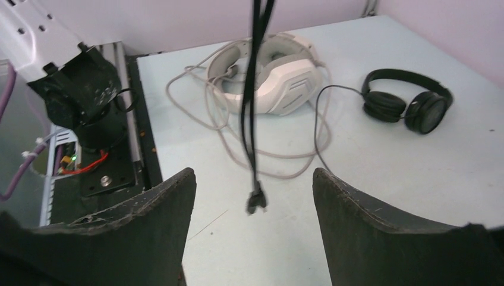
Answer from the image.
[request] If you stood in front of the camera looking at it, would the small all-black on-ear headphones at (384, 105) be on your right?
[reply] No.
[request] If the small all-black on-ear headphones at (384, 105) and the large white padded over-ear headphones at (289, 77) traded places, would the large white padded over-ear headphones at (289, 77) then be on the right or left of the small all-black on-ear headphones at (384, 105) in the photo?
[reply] Right.
